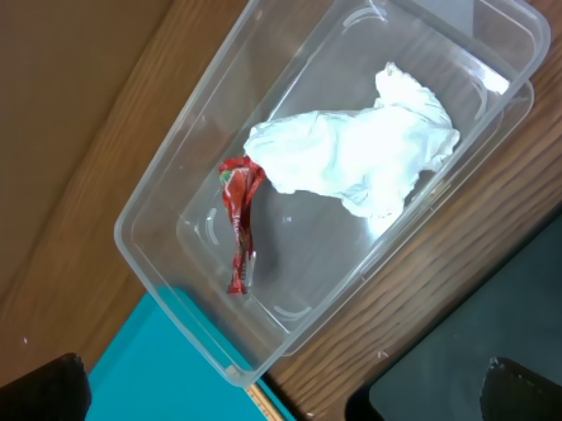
[request] how much further forward from fingertips to the red wrapper seen at 240,171
I need it in cm.
[reply] 31.2 cm
[request] What's the spacing between the jaw tips and the white tissue seen at 350,156? I need it in cm.
[reply] 26.5 cm
[request] Does the direction the gripper faces take it within 4 cm of the red wrapper seen at 240,171? True or false?
[reply] false
